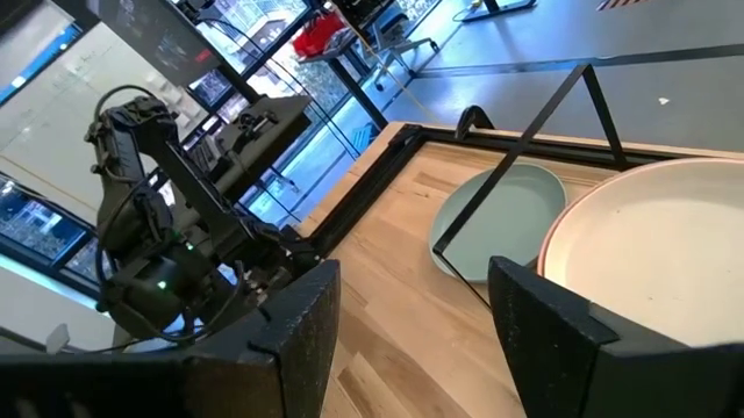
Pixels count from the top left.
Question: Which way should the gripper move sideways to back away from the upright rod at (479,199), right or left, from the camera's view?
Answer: left

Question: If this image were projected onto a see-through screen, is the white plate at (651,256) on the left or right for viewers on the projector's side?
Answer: right

